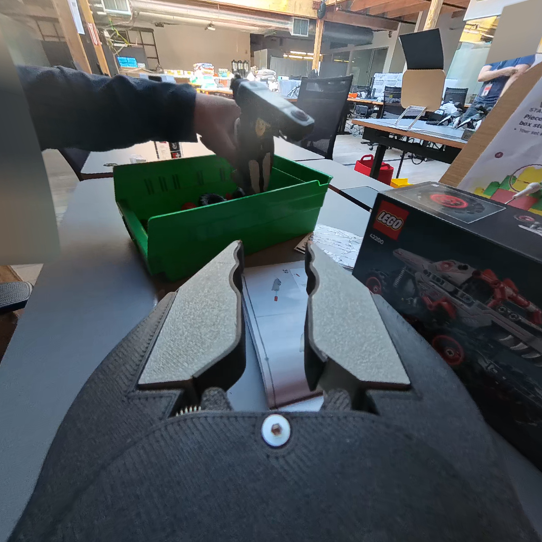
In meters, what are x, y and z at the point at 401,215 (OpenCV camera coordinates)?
(0.117, -0.050, 0.209)

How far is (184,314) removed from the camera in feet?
0.276

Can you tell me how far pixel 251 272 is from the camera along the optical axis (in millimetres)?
340

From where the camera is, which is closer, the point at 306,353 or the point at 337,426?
the point at 337,426

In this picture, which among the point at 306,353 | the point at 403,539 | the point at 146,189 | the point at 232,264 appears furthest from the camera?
the point at 146,189

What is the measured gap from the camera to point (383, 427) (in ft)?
0.167

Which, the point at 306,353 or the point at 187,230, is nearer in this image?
the point at 306,353

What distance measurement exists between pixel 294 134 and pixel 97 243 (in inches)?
13.67

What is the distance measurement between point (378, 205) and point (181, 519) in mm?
244

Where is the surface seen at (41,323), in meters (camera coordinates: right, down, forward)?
(-0.249, 0.056, 0.265)

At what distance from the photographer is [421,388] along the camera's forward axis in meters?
0.062

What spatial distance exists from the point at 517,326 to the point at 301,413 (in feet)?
0.636

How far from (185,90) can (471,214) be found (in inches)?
16.01

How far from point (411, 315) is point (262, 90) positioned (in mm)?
341

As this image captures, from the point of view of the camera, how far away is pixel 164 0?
485.3 cm

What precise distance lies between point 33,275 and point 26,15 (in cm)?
527.8

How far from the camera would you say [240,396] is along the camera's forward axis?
0.213 m

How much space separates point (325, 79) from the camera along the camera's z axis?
137.1 cm

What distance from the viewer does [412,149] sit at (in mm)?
1707

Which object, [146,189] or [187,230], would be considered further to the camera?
[146,189]

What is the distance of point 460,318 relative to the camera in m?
0.191

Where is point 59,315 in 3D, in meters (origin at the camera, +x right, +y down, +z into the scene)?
(-0.238, 0.049, 0.274)

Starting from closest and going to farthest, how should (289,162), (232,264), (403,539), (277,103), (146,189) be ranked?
(403,539)
(232,264)
(277,103)
(146,189)
(289,162)
